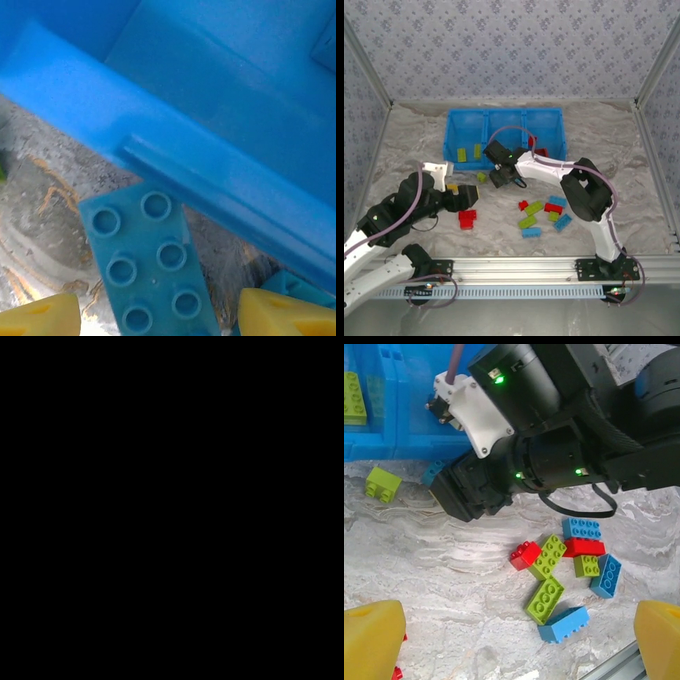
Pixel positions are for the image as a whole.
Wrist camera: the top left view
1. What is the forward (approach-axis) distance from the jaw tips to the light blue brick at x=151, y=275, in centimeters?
0.6 cm
